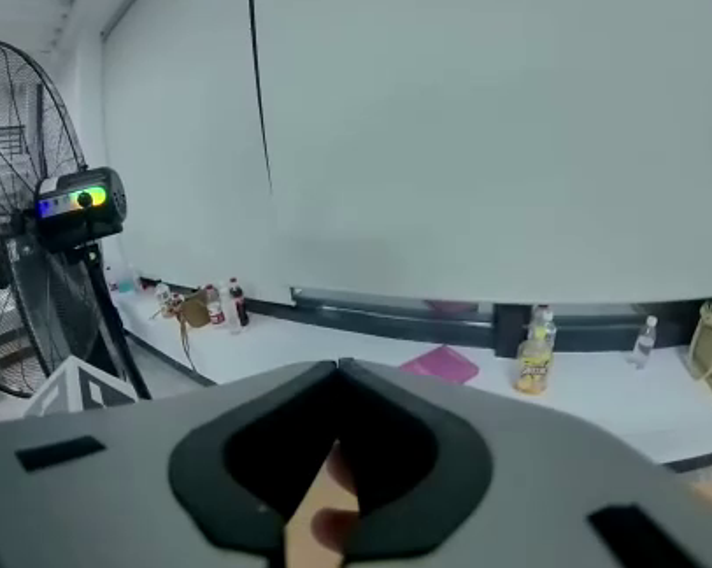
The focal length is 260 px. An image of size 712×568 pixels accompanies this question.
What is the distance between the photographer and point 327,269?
3.074 feet

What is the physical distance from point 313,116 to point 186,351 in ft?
4.056

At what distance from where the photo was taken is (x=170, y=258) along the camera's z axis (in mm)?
1348

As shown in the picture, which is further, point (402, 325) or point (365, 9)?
point (402, 325)

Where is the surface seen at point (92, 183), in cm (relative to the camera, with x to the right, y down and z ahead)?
(-53.5, -18.0, 36.4)

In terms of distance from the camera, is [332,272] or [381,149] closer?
[381,149]

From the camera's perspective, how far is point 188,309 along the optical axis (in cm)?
114.0

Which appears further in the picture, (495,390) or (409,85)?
(495,390)

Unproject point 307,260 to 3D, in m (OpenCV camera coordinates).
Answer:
(-0.176, -0.084, 0.955)

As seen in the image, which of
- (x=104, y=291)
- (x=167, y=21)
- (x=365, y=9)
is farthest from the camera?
(x=167, y=21)

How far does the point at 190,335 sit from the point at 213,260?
385mm

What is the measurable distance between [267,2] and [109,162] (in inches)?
66.73

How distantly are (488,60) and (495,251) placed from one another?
20.46 inches

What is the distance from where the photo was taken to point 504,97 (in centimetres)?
53.2

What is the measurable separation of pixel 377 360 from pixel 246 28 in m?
1.350

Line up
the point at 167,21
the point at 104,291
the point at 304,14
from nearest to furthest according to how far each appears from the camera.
the point at 104,291, the point at 304,14, the point at 167,21

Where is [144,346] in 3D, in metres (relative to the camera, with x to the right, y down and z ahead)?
(-1.466, 0.499, 1.571)

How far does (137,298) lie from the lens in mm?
1514

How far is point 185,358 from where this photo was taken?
1258 millimetres

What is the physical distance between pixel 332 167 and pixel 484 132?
1.518 ft

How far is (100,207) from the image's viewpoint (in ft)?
1.274

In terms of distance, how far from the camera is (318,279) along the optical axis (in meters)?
0.969

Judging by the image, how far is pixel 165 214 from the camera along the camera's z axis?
1.230 meters
